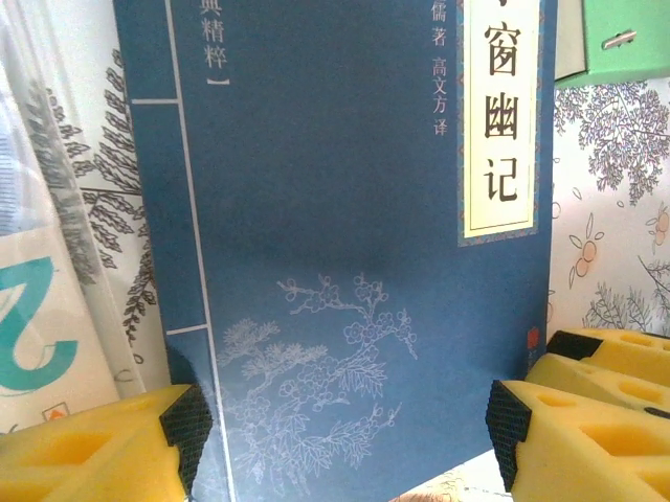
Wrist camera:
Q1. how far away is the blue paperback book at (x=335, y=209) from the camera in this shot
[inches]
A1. 4.1 inches.

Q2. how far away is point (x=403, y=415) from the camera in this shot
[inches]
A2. 4.9 inches.

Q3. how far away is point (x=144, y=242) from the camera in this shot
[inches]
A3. 3.7 inches.

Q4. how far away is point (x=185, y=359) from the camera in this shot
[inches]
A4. 3.7 inches.

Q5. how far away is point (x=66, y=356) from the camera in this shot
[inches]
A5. 3.4 inches.

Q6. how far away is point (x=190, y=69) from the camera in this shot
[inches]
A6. 3.4 inches.

